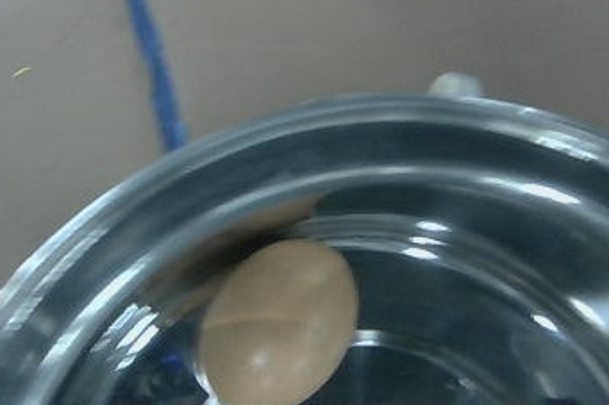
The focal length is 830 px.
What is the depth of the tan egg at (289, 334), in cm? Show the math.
Real span ≈ 4.4 cm
Endpoints: (222, 289), (336, 366)
Span in the image = sqrt((336 - 222)^2 + (366 - 289)^2) = 138 px
Depth = focal length * real span / span in the image = 830 * 4.4 / 138 = 26.5 cm
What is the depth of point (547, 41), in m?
0.358
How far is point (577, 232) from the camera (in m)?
0.222
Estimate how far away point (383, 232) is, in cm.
25.0
